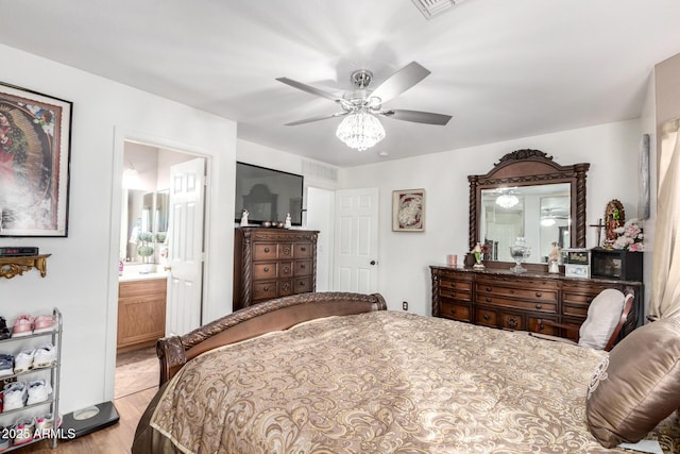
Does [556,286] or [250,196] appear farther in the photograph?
[250,196]

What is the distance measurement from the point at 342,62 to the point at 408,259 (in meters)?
3.14

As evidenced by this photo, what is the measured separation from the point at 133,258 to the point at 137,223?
0.46m

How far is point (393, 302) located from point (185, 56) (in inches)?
154

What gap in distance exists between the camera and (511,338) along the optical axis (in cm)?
195

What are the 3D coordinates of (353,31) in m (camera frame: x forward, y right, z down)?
(1.88, 0.08, -1.12)

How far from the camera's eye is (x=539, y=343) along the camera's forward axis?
1859 mm

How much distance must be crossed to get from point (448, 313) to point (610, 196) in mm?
2050

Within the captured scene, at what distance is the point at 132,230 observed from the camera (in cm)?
433

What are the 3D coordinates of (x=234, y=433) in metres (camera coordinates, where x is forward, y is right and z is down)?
(1.11, -0.36, 0.69)

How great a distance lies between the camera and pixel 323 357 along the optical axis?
1525mm

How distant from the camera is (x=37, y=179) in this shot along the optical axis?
2223 millimetres

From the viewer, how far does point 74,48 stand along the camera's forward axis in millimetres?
2133

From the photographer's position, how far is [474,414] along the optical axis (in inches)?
42.4

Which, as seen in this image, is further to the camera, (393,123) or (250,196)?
(250,196)

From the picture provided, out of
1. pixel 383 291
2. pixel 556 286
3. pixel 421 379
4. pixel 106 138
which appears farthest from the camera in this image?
pixel 383 291

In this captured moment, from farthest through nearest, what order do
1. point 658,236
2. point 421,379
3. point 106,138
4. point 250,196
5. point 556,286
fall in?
point 250,196
point 556,286
point 106,138
point 658,236
point 421,379

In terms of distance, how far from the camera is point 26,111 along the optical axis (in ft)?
7.15

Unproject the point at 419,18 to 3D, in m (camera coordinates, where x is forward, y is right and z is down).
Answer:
(1.77, 0.43, -1.12)

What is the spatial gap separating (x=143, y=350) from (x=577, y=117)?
527 centimetres

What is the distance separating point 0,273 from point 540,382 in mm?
3032

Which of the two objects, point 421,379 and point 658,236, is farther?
point 658,236

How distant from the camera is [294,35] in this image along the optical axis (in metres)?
1.94
